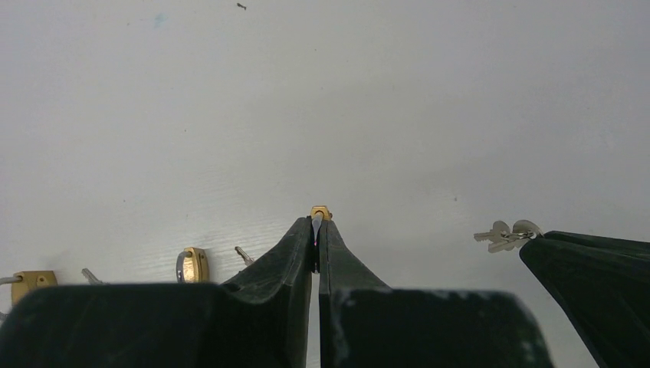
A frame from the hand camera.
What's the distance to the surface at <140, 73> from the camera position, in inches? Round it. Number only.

13

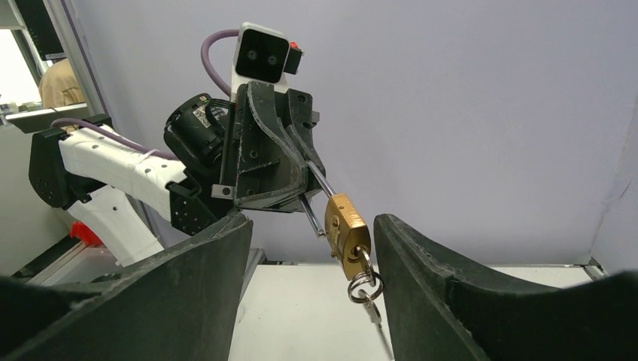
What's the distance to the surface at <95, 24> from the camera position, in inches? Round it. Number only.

25

